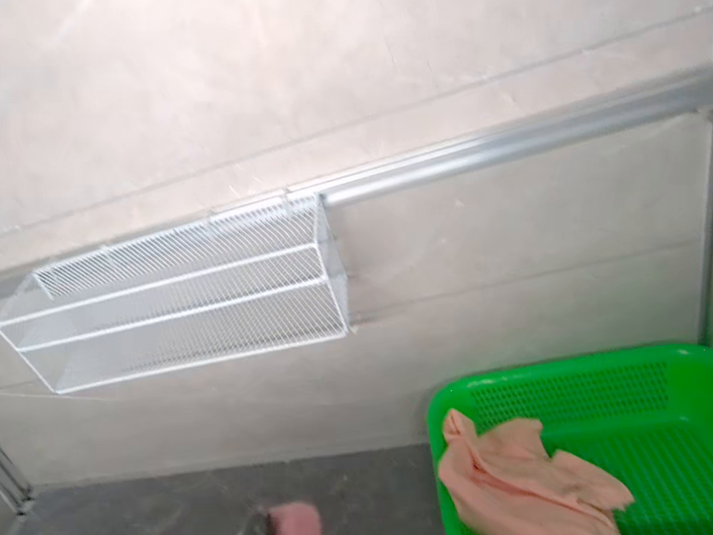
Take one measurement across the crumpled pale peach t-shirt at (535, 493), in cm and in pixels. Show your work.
True size ~ 22.2 cm
Edges: (441, 482), (629, 505)
Apparent size = sqrt((629 - 441)**2 + (505 - 482)**2) = 189 px
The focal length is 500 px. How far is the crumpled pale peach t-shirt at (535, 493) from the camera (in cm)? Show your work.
Distance = focal length * true size / apparent size = 500 * 22.2 / 189 = 58.7 cm
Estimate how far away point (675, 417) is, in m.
0.66
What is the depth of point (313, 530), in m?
0.09
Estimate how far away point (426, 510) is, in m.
0.68
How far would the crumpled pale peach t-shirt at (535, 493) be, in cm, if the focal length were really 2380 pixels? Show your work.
Distance = focal length * true size / apparent size = 2380 * 22.2 / 189 = 279.6 cm
